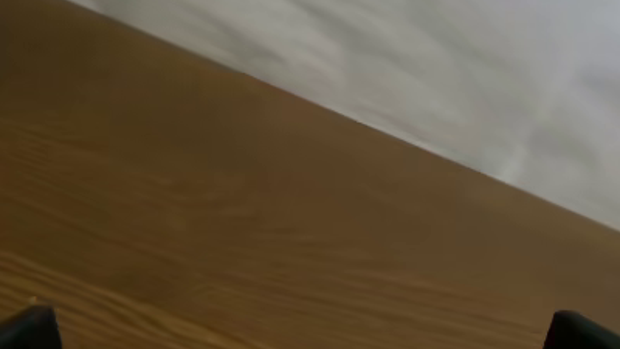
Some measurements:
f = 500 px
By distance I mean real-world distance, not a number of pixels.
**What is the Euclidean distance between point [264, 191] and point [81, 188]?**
Approx. 6.0 inches

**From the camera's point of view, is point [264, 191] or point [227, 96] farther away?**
Point [227, 96]

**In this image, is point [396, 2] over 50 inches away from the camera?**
No

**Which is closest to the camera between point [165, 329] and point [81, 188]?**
Point [165, 329]

